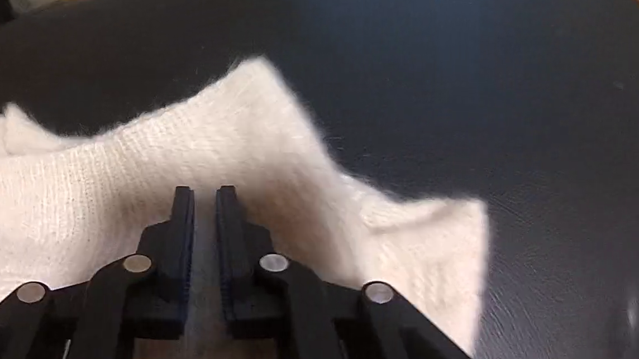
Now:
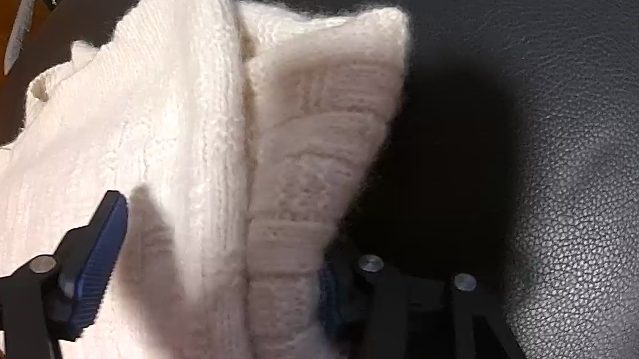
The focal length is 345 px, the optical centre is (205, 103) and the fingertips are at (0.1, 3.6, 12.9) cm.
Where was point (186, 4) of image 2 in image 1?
[273, 147]
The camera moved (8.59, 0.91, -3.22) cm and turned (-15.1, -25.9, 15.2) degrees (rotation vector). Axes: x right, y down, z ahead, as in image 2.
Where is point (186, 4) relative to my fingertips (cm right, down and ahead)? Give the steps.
In image 1: (273, 147)
Lens distortion: small
Corrected for the turn = (273, 147) rotated by (15.1, 25.9, -15.2) degrees = (465, 6)
Parallax in x = 465 - 186 = 279 px
Pixels from centre = 465 - 205 = 260 px
Depth = (focal length · move right - pixels from centre · move ahead) / parallax = (345 · 8.59 - 260 · (-3.22)) / 279 = (2963.55 - (-837.2)) / 279 = 3800.75 / 279 = 13.6 cm
Right of the camera = (x - centre x) · depth / focal length = (186 - 205) · 13.6 / 345 = -0.7 cm
Down from the camera = (y - centre y) · depth / focal length = (4 - 103) · 13.6 / 345 = -3.9 cm
Offset = (right, down, depth) - fingertips = (-0.7, -3.9, 13.6) - (0.1, 3.6, 12.9) = (-0.8, -7.5, 0.7) cm
Between the fingers? no
